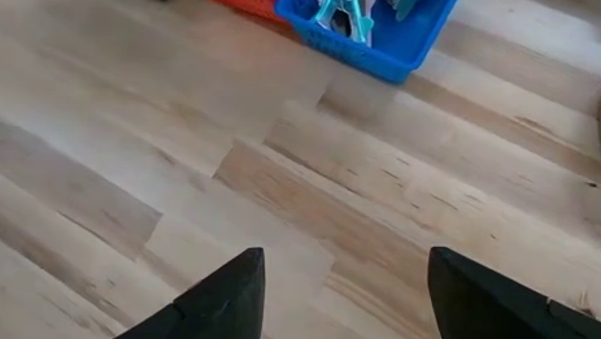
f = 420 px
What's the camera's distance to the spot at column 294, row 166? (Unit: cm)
33.3cm
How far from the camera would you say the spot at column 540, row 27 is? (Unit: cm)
33.1cm
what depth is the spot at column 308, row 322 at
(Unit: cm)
30.1cm
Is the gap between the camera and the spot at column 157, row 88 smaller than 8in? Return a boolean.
false
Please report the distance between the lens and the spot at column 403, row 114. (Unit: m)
0.330m
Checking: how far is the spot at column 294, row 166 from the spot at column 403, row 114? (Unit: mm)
95mm
